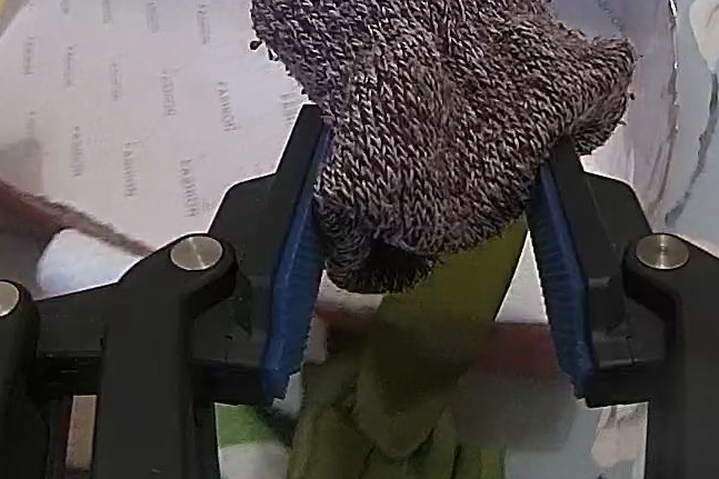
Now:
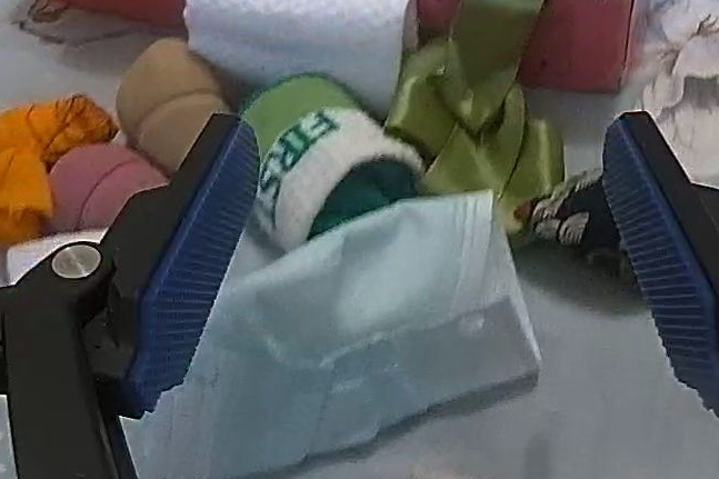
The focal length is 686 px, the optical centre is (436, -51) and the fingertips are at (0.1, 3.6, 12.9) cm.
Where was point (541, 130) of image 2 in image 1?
[478, 454]
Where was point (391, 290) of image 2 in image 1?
out of view
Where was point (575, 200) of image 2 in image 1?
out of view
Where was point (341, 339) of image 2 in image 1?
out of view
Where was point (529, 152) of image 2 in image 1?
[462, 477]
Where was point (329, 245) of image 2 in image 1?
out of view
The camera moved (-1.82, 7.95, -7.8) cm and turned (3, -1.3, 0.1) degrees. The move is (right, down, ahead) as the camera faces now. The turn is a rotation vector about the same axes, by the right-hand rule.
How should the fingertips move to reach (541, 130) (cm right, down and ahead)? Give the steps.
Match in image 1: (478, 454)
Lens distortion: too large to triangulate
Estimated depth ~ 20.9 cm
Right of the camera ~ 3.3 cm
Down from the camera ~ 5.7 cm
Offset = (right, down, depth) - fingertips = (3.3, 5.7, 20.9) - (0.1, 3.6, 12.9) = (3.2, 2.1, 8.0) cm
Would closing now pinch that exact spot? no
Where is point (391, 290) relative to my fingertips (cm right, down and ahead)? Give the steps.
Match in image 1: out of view, so can't triangulate
Estimated depth ~ 15.3 cm
Right of the camera ~ -1.1 cm
Down from the camera ~ 8.4 cm
Offset = (right, down, depth) - fingertips = (-1.1, 8.4, 15.3) - (0.1, 3.6, 12.9) = (-1.2, 4.8, 2.4) cm
Would closing now pinch that exact spot? no
